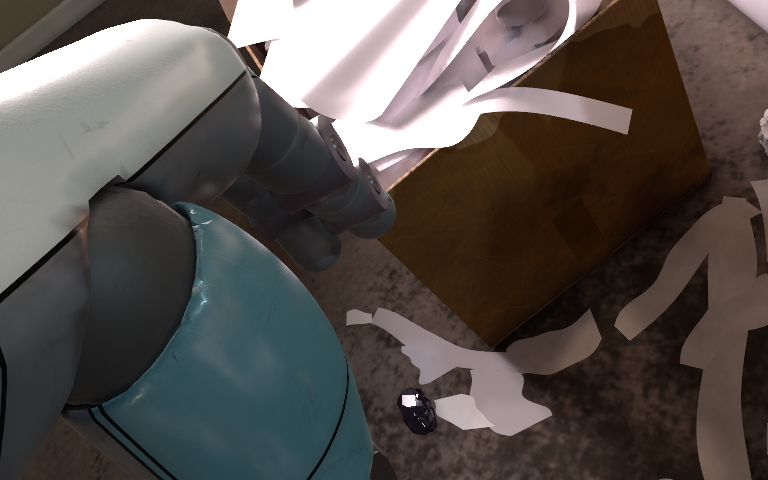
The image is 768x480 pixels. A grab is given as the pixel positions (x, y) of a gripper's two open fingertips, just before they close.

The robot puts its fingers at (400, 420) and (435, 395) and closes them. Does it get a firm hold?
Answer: Yes

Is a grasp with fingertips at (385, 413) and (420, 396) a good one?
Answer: No

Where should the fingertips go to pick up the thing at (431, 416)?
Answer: [[402, 423], [436, 401]]

